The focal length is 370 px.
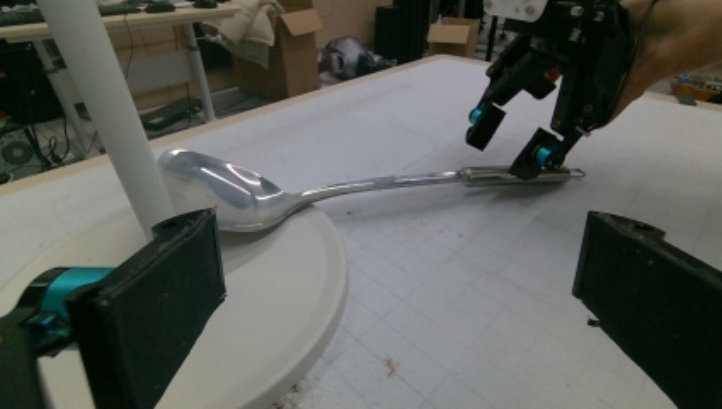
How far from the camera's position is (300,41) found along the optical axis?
2262 millimetres

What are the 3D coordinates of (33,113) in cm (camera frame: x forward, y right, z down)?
(211.7, -189.4, -52.6)

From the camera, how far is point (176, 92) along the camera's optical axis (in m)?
2.346

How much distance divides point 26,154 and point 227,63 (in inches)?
61.78

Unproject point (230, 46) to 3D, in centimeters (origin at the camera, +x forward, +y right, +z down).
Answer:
(211.8, -75.2, -90.7)

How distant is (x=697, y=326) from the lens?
6.0 cm

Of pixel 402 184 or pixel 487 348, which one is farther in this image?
pixel 402 184

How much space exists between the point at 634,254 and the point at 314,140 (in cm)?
37.3

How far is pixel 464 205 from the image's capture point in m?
0.311

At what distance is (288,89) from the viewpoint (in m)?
2.335

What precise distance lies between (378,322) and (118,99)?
0.174m

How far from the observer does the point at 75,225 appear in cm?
29.8

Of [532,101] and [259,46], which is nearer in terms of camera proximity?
[532,101]

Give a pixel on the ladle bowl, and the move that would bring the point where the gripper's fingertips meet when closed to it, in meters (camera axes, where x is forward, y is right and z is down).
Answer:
(225, 186), offset (0.133, -0.100, -0.019)

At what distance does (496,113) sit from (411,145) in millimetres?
105

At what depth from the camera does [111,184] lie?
34.9 cm

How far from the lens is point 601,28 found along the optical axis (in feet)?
0.808

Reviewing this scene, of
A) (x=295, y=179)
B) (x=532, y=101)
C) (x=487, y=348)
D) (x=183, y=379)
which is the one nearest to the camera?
(x=183, y=379)
